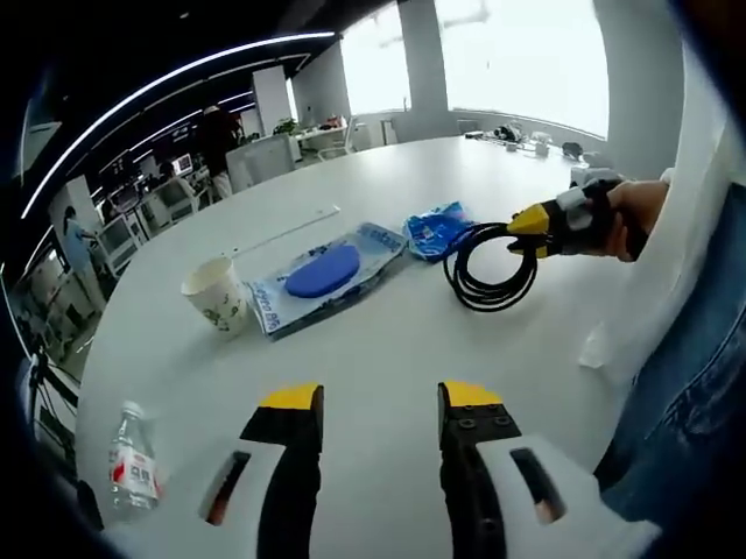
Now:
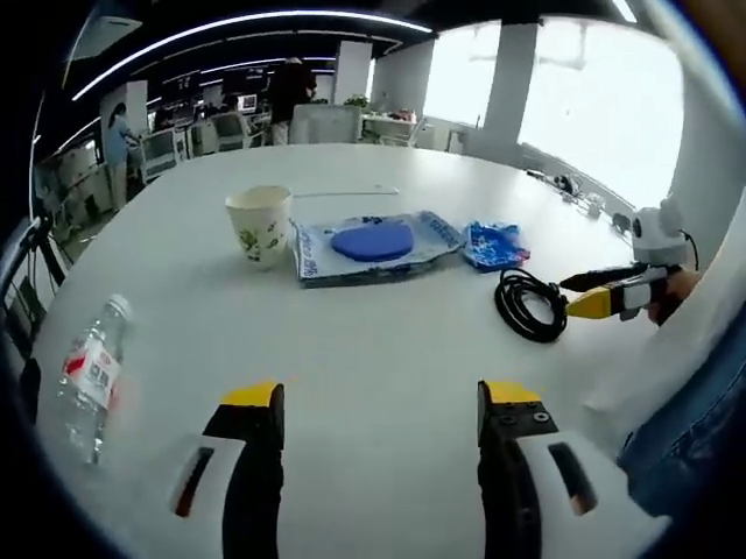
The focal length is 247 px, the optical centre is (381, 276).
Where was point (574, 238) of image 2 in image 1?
[526, 186]
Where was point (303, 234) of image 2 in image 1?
[258, 291]
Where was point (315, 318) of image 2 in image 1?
[290, 365]
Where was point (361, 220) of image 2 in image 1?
[308, 255]
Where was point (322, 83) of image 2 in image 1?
[248, 118]
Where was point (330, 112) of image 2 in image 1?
[263, 145]
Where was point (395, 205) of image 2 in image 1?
[340, 224]
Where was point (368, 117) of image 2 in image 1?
[301, 136]
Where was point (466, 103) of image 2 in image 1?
[390, 88]
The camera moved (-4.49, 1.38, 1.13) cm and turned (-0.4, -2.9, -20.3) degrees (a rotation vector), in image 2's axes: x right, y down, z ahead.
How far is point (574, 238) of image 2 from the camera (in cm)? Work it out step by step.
In image 1: (526, 186)
Lens distortion: too large to triangulate
Estimated depth ≈ 50.4 cm
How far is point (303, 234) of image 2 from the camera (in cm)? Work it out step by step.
In image 1: (258, 291)
Lens distortion: too large to triangulate
Estimated depth ≈ 28.5 cm
